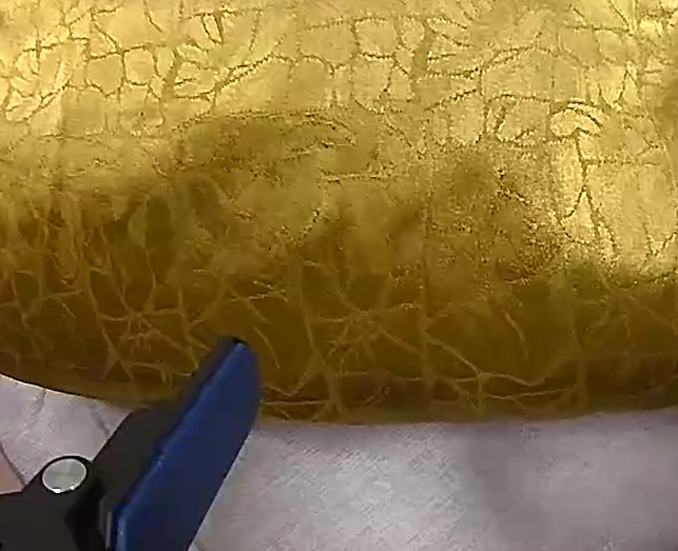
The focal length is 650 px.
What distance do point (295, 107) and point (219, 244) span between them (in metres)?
0.05

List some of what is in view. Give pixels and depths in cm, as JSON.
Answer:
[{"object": "pale grey cloth", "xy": [395, 529], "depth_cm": 28.3}]

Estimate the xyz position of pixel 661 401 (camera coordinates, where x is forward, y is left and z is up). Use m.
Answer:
(0.196, -0.105, -0.046)

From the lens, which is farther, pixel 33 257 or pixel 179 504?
pixel 33 257

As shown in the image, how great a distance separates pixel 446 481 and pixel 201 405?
0.671 feet

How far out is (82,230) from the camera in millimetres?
203

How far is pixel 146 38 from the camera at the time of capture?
0.620 ft

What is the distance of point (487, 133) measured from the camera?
0.17 meters

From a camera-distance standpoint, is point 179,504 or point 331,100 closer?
point 179,504

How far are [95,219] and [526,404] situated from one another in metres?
0.15

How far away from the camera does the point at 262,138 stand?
0.596 feet

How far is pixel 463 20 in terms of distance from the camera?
17.4 centimetres

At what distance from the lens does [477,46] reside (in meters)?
0.17

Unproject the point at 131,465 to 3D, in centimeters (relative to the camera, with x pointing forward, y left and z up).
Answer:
(8.8, 3.1, -2.8)

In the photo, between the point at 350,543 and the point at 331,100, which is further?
the point at 350,543

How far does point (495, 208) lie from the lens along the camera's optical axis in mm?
174

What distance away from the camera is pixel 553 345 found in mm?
182

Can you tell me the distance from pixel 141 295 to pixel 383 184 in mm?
88
